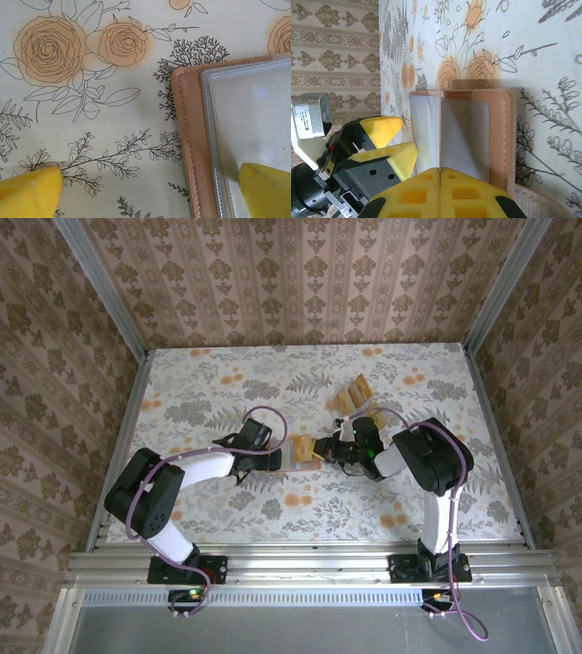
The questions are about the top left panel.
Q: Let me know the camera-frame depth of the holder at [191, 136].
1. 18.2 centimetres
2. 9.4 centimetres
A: 2. 9.4 centimetres
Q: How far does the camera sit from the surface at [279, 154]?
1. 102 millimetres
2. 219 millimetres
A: 1. 102 millimetres
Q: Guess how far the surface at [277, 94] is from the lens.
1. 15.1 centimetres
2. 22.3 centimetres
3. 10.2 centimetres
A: 3. 10.2 centimetres
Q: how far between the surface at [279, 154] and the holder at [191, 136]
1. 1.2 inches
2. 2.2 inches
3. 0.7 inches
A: 2. 2.2 inches
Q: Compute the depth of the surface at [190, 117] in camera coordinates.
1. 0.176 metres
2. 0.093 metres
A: 2. 0.093 metres
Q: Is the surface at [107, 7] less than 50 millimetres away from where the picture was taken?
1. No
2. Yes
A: 1. No
